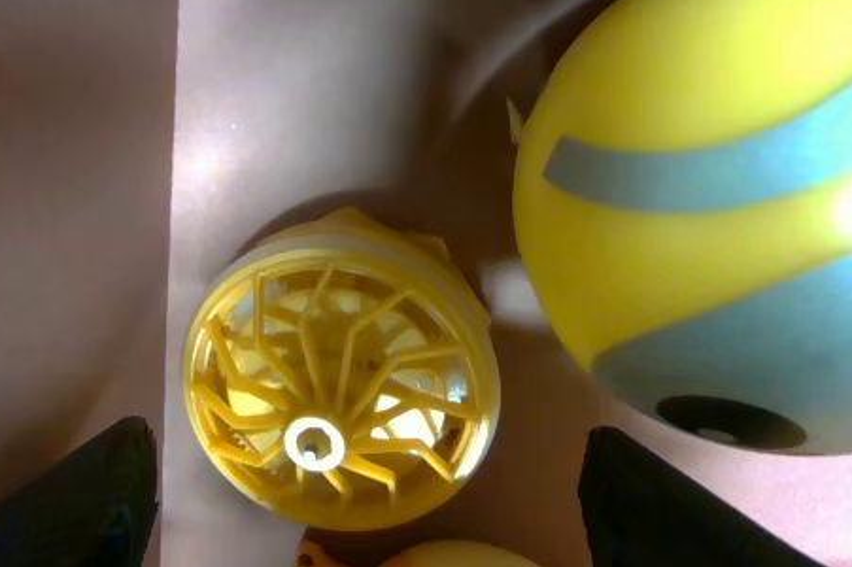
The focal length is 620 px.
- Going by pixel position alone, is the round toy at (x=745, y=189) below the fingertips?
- No
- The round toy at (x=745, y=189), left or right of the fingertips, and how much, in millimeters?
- Right: 38mm
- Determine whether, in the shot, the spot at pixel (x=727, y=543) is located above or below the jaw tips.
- Below
